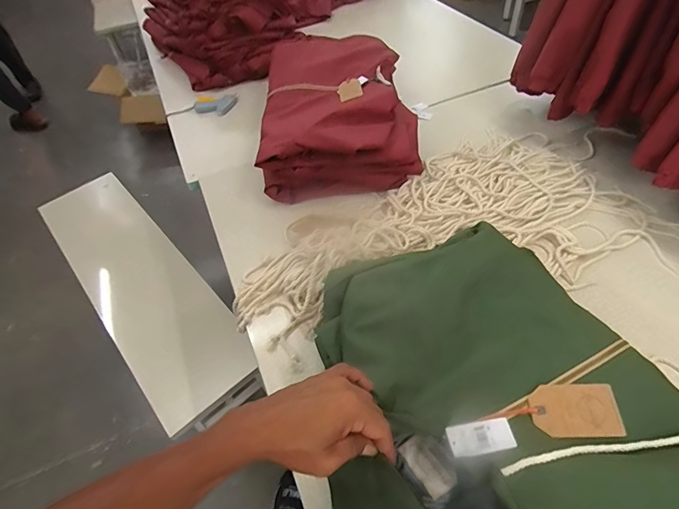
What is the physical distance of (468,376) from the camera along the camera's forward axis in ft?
1.626

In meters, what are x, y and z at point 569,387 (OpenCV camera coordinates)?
(0.280, 0.162, 0.482)

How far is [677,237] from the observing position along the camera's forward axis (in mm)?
774

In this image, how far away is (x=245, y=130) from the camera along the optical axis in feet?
3.742

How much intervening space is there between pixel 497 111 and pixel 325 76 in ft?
1.654

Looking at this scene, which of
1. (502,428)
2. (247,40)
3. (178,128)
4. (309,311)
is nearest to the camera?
(502,428)

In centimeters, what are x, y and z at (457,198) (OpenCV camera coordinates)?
(25.7, -12.1, 86.2)

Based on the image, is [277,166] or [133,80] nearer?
[277,166]

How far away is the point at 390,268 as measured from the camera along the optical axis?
59.5cm

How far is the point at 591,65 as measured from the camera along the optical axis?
810 mm

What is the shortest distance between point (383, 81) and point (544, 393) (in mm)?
815

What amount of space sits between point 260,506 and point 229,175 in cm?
98.4

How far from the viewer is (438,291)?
55.3 centimetres

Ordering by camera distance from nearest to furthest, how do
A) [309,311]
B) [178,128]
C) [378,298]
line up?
[378,298] < [309,311] < [178,128]

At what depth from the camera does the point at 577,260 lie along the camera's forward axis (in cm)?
75.9

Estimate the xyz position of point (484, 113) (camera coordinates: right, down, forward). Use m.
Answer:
(0.417, -0.405, 1.134)

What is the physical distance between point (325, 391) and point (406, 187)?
2.085 ft

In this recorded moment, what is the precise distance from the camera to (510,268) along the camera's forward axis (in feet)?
1.864

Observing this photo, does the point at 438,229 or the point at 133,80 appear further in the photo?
the point at 133,80

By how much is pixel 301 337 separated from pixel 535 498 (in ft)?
1.368

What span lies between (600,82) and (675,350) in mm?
528

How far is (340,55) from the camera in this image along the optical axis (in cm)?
105.9

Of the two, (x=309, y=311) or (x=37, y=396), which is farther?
(x=37, y=396)
